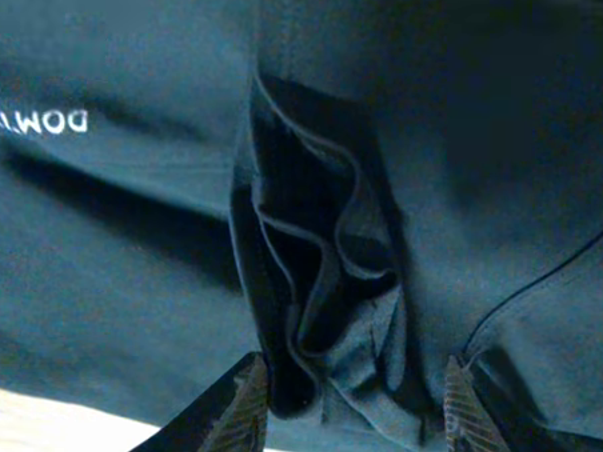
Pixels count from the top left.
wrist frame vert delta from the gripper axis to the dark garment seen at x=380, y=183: Up 2.5 centimeters.
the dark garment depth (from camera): 14.5 centimeters.
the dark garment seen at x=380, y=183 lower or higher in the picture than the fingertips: Higher.
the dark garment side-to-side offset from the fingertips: Right 0.7 centimeters.
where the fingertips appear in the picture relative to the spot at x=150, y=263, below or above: Below.
